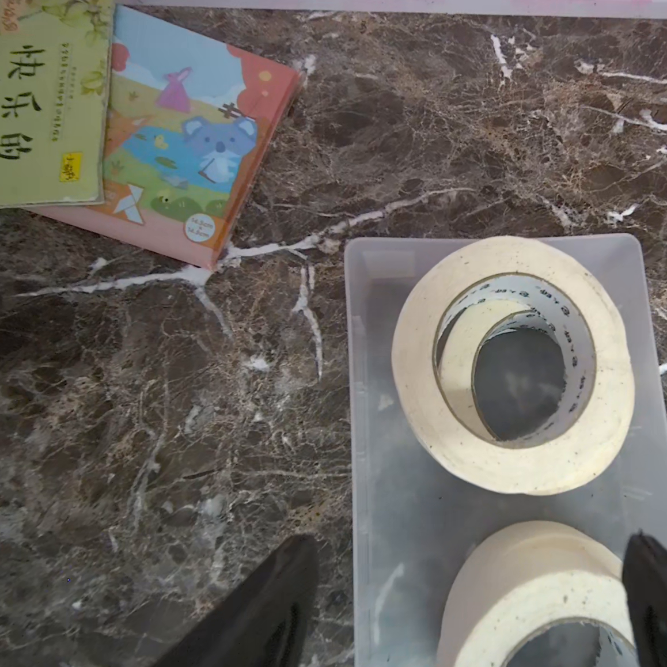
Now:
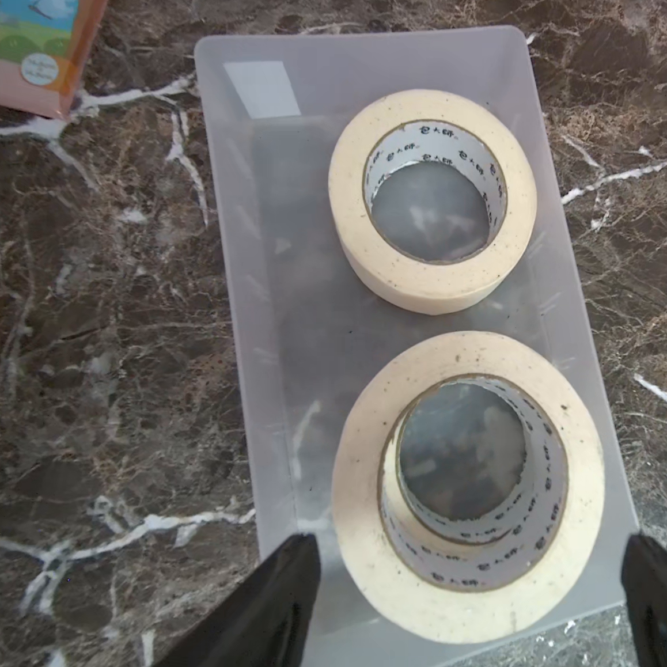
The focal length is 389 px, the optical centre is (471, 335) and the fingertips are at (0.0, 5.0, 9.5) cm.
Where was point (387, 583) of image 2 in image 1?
out of view
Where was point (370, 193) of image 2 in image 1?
[469, 357]
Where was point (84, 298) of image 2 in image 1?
[207, 440]
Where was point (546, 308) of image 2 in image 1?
[635, 494]
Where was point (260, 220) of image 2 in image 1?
[368, 376]
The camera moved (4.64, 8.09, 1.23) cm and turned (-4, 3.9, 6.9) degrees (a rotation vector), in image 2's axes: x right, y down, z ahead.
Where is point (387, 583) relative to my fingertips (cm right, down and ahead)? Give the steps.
Match in image 1: out of view, so can't triangulate
Depth ≈ 14.7 cm
Right of the camera ≈ -3.1 cm
Down from the camera ≈ 8.8 cm
From the fingertips = (right, down, depth) - fingertips = (-3.1, 8.8, 14.7) - (0.0, 5.0, 9.5) = (-3.1, 3.8, 5.2) cm
Between the fingers? no
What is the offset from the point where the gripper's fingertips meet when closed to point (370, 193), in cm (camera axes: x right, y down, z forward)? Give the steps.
Match in image 1: (469, 357)
Lens distortion: small
With the camera's turn undone = (469, 357) rotated by (4, -3.9, -6.9) degrees = (444, 332)
Disparity in y = 332 - 193 = 139 px
Pixels from centre = 332 - 335 = -3 px
Depth = (focal length × move down - pixels from centre × move ahead) / disparity = (389 × 8.09 - (-3) × 1.23) / 139 = (3147.01 - (-3.69)) / 139 = 3150.7 / 139 = 22.7 cm
Right of the camera ≈ -5.9 cm
Down from the camera ≈ -7.8 cm
From the fingertips = (right, down, depth) - fingertips = (-5.9, -7.8, 22.7) - (0.0, 5.0, 9.5) = (-5.9, -12.8, 13.2) cm
Between the fingers? no
